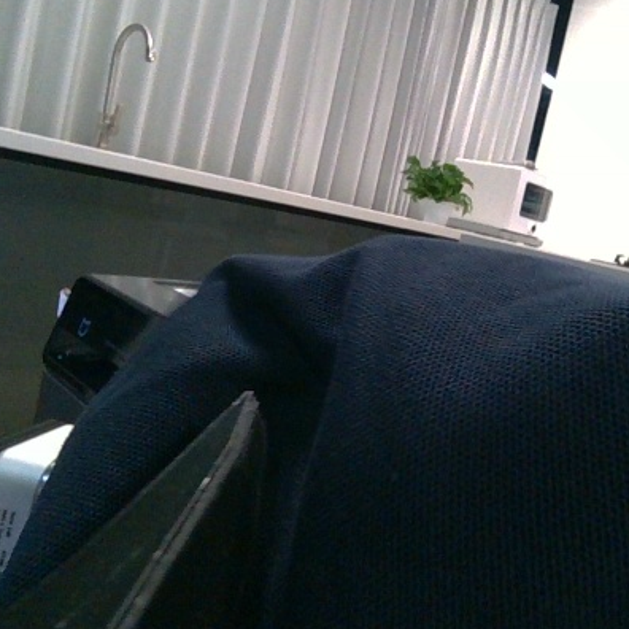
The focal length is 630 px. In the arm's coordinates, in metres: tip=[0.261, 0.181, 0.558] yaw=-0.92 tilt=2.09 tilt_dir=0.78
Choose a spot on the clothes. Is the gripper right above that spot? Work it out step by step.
Clothes: pixel (509, 335)
Where the gripper would land: (431, 403)
Offset right in the picture ~ 0.005 m
Offset up in the picture ~ -0.020 m (measured in the arm's xy plane; from this camera angle, the point appears above the landing spot)
Picture right, in the arm's axes = (cos(yaw), sin(yaw)) = (cos(-0.92), sin(-0.92)) = (0.606, -0.796)
Picture up, in the arm's axes = (-sin(yaw), cos(yaw)) = (0.796, 0.606)
Move = offset right * picture right + offset up * picture up = 0.005 * (0.606, -0.796) + (-0.020) * (0.796, 0.606) = (-0.013, -0.016) m
New position = tip + move = (0.261, 0.181) + (-0.013, -0.016) = (0.248, 0.165) m
Length of the move = sqrt((-0.013)**2 + (-0.016)**2) = 0.021 m
Lined up (within 0.02 m)? 0.021 >= 0.02, so no
